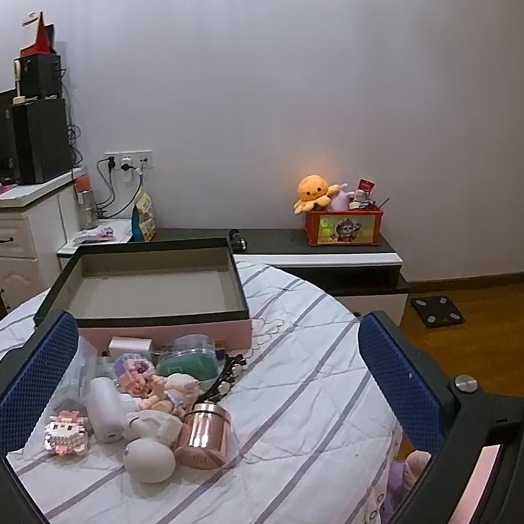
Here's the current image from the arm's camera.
The orange plush located at (314, 193) is approximately 18.5 centimeters in width.
The distance between the lens and the rose-gold jar is 24.0 centimeters.
The white cylinder located at (106, 406) appears at a camera distance of 26.8 centimeters.
